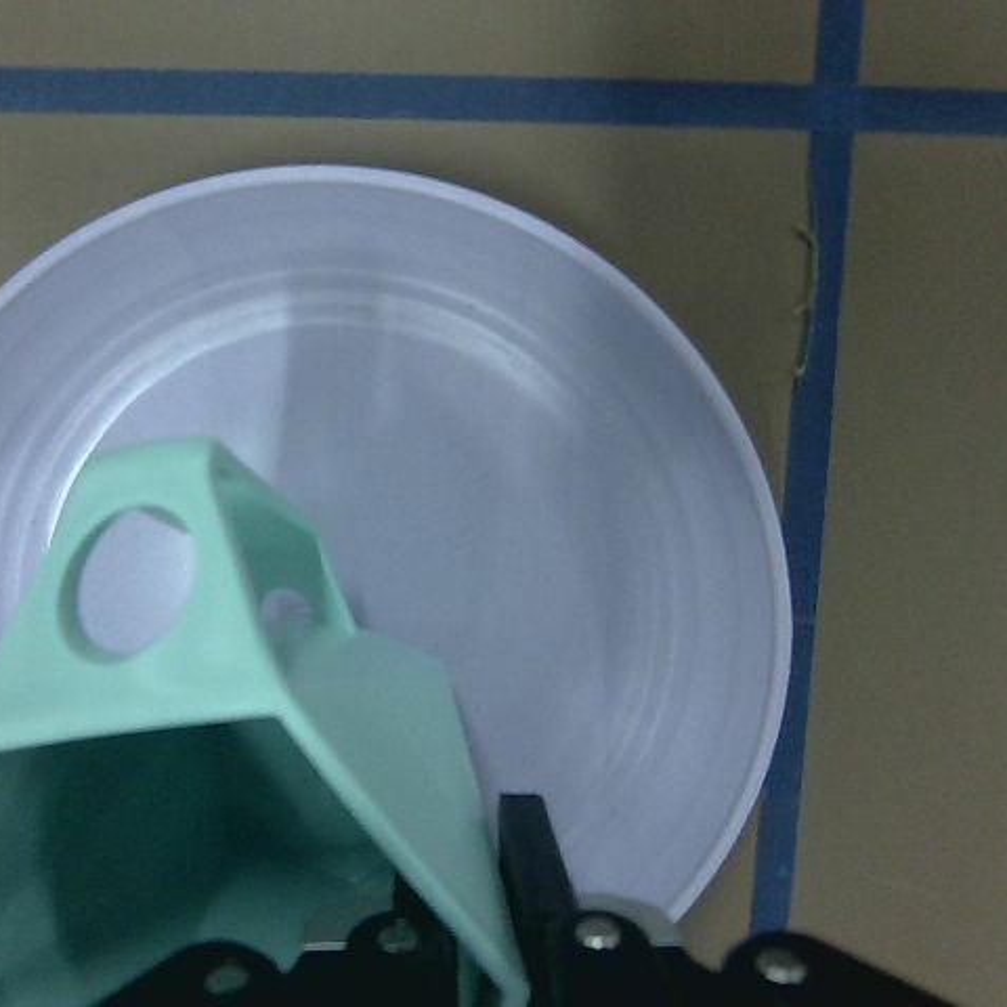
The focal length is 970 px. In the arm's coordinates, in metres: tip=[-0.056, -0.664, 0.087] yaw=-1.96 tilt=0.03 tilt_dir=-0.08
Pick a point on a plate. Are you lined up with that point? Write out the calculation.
Plate: at (556, 460)
Going straight down, the gripper lands at: (469, 856)
Offset right in the image ≈ 0.025 m
Offset up in the image ≈ 0.062 m
Image right, in the arm's axes = (cos(yaw), sin(yaw)) = (cos(-1.96), sin(-1.96)) = (-0.379, -0.925)
Image up, in the arm's axes = (-sin(yaw), cos(yaw)) = (0.925, -0.379)
Move = offset right × image right + offset up × image up = 0.025 × (-0.379, -0.925) + 0.062 × (0.925, -0.379) = (0.048, -0.047) m
New position = tip + move = (-0.056, -0.664) + (0.048, -0.047) = (-0.008, -0.711) m
Distance to move = √(0.048² + (-0.047)²) = 0.067 m
Lined up (within 0.02 m)? 0.067 ≥ 0.02, so no
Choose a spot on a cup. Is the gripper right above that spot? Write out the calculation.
Cup: at (221, 693)
Going straight down, the gripper lands at: (469, 856)
Offset right in the image ≈ -0.035 m
Offset up in the image ≈ 0.035 m
Image right, in the arm's axes = (cos(yaw), sin(yaw)) = (cos(-1.96), sin(-1.96)) = (-0.379, -0.925)
Image up, in the arm's axes = (-sin(yaw), cos(yaw)) = (0.925, -0.379)
Move = offset right × image right + offset up × image up = -0.035 × (-0.379, -0.925) + 0.035 × (0.925, -0.379) = (0.046, 0.019) m
New position = tip + move = (-0.056, -0.664) + (0.046, 0.019) = (-0.010, -0.645) m
Distance to move = √(0.046² + 0.019²) = 0.050 m
Lined up (within 0.02 m)? 0.050 ≥ 0.02, so no
